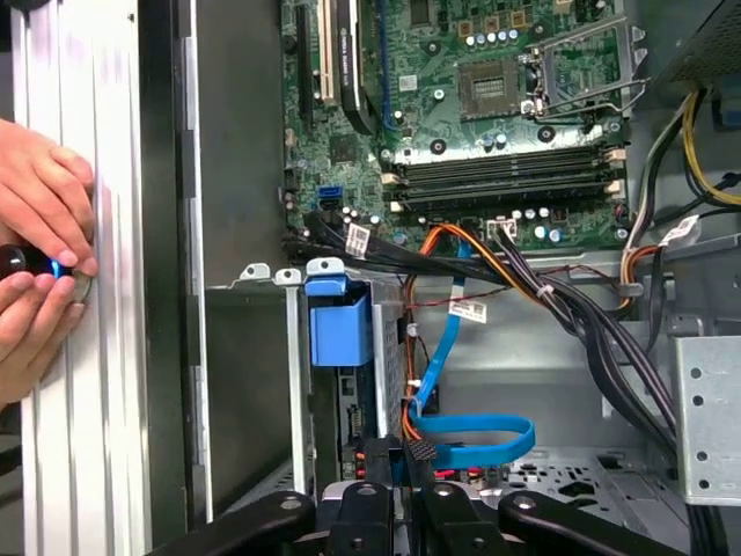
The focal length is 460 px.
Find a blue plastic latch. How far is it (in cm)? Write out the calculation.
Pixel: (340, 329)
Opposite edges: (310, 332), (370, 329)
Span in pixels = sqrt((370 - 310)**2 + (332 - 329)**2) = 60 px
Real span ~ 2.7 cm
Depth = focal length * real span / span in pixels = 460 * 2.7 / 60 = 20.7 cm
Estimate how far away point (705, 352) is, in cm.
16.6
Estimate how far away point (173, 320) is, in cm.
20.4
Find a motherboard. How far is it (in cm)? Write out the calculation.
Pixel: (475, 115)
Opposite edges: (285, 126), (628, 126)
Span in pixels = 628 - 285 = 343 px
Real span ~ 25.2 cm
Depth = focal length * real span / span in pixels = 460 * 25.2 / 343 = 33.8 cm
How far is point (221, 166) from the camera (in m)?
0.253
